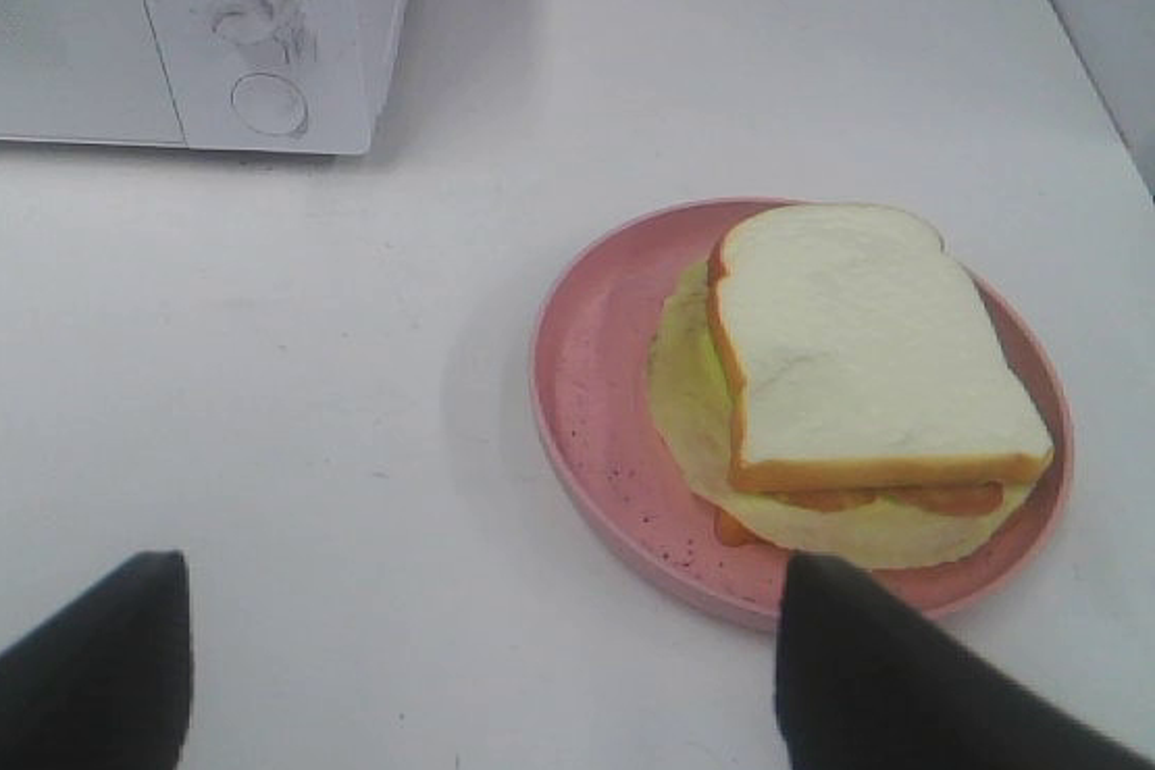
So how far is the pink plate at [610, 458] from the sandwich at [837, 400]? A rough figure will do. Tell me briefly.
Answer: About 9 centimetres apart.
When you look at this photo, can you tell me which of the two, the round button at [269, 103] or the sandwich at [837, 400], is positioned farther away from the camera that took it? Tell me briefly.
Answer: The round button is further away.
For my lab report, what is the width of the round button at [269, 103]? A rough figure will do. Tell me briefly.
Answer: Just about 4 centimetres.
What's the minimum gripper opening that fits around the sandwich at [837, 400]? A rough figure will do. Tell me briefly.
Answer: Approximately 13 centimetres.
